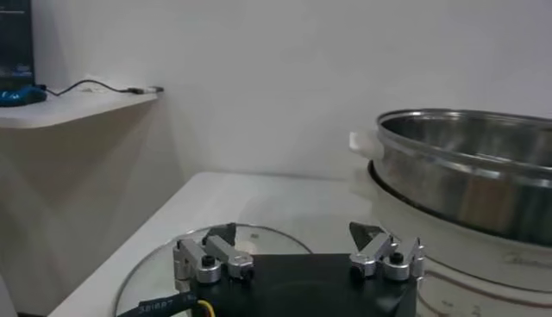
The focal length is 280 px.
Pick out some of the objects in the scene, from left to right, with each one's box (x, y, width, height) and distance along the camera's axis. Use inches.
1. white wall shelf: [0, 92, 158, 36]; 21.0 in
2. blue game controller: [0, 86, 47, 22]; 20.6 in
3. stainless steel steamer pot: [349, 109, 203, 137]; 9.9 in
4. white electric cooker: [351, 168, 201, 149]; 11.4 in

